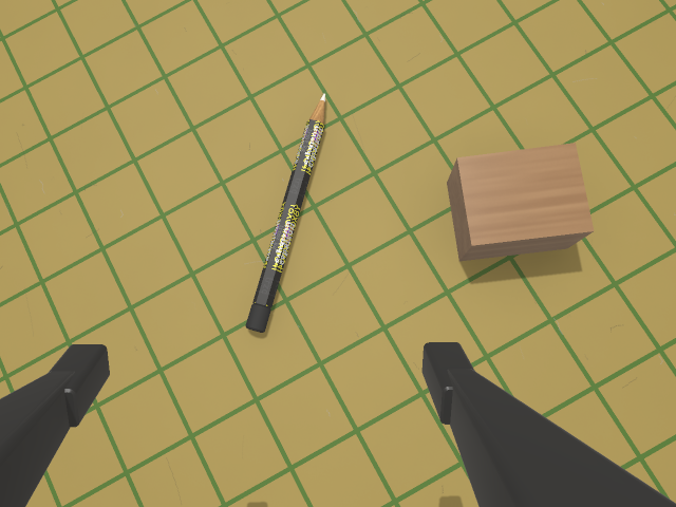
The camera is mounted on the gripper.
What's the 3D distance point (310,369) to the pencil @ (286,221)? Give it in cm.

8.1 cm

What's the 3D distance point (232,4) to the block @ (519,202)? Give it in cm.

21.4 cm

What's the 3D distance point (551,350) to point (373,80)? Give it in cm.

18.1 cm

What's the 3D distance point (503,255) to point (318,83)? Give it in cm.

14.6 cm

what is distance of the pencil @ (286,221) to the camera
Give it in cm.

33.0 cm

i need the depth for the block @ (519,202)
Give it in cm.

29.7 cm

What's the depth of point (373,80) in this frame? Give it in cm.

35.6 cm

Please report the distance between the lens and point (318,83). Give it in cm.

35.8 cm

